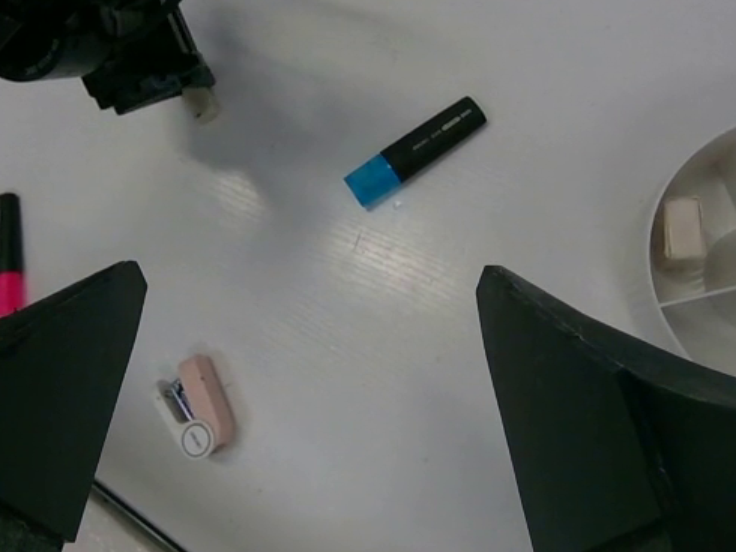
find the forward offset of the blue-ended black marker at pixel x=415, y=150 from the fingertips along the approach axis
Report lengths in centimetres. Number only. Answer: 20.6
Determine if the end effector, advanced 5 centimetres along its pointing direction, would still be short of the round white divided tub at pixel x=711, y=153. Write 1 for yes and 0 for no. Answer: 1
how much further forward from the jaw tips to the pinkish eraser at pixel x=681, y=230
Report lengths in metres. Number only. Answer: 0.092
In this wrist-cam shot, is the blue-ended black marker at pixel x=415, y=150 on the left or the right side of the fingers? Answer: right
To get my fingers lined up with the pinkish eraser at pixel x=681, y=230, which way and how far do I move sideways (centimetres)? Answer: right 17.6
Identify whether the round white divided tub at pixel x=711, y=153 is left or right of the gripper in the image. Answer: right
